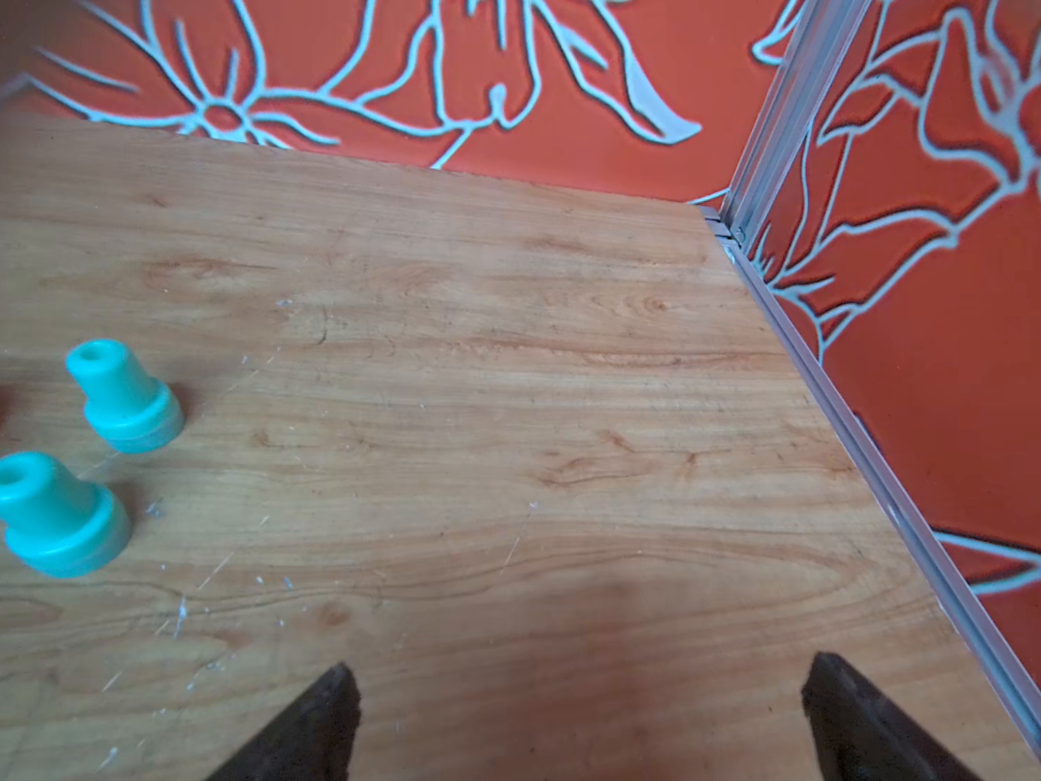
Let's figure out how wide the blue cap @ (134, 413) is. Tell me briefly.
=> About 2.7 centimeters, judging by the image.
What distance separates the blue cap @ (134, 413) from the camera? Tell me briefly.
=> 18.0 centimeters from the camera.
